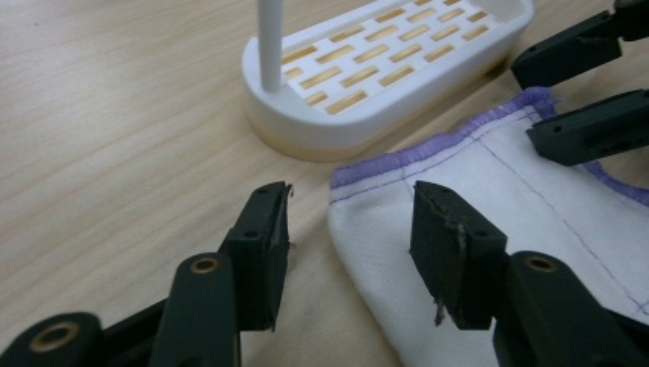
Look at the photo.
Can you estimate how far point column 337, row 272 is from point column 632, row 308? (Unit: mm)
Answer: about 91 mm
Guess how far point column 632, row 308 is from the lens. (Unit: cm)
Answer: about 10 cm
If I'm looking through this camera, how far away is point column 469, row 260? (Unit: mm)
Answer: about 68 mm
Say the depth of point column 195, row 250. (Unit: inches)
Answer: about 5 in
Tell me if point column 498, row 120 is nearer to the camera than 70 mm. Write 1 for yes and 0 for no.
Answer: 0
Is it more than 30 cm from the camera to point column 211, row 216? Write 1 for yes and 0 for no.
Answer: 0
